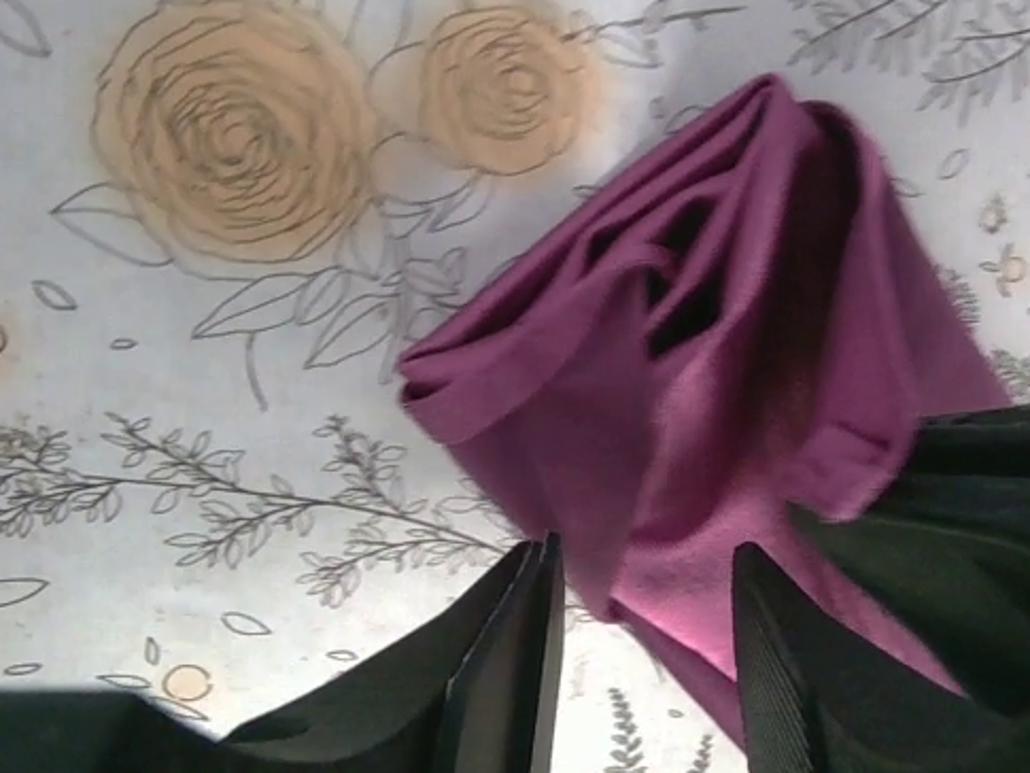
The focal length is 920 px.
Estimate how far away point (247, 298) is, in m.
0.14
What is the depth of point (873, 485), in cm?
13.0
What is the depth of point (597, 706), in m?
0.19
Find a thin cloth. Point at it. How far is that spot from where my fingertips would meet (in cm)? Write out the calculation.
Where the fingertips would meet: pixel (640, 552), depth ≈ 14.9 cm
Thin cloth: pixel (691, 372), depth ≈ 13.6 cm
Ahead = object depth - fingertip depth = 13.6 - 14.9 = -1.3 cm
Right of the fingertips ≈ 0.8 cm
Down from the fingertips ≈ -2.8 cm
Total distance = √(ahead² + right² + down²) = √((-1.3)² + 0.8² + (-2.8)²) = 3.2 cm
